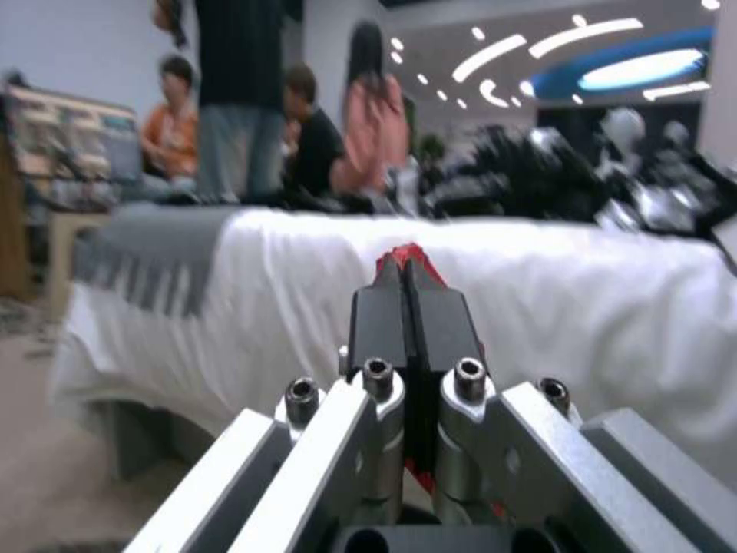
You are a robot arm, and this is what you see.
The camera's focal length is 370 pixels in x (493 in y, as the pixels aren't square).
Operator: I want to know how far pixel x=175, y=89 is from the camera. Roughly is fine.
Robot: about 2.5 m
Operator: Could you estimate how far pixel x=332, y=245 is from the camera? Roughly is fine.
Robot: about 0.6 m
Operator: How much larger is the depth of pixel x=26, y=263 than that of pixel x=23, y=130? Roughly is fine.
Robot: about 0.3 m
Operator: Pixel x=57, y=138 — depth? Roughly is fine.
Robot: about 1.9 m
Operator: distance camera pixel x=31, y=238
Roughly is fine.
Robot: about 2.2 m
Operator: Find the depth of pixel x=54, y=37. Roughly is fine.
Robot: about 3.6 m
